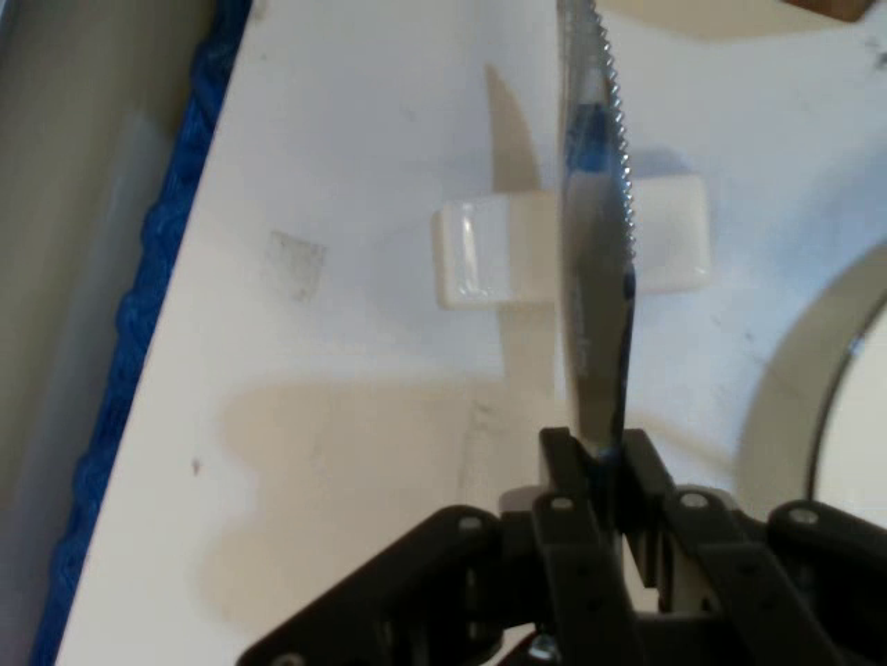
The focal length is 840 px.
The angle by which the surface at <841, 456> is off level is 34 deg.
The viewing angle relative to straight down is 9 deg.
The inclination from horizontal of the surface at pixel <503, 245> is 3 deg.
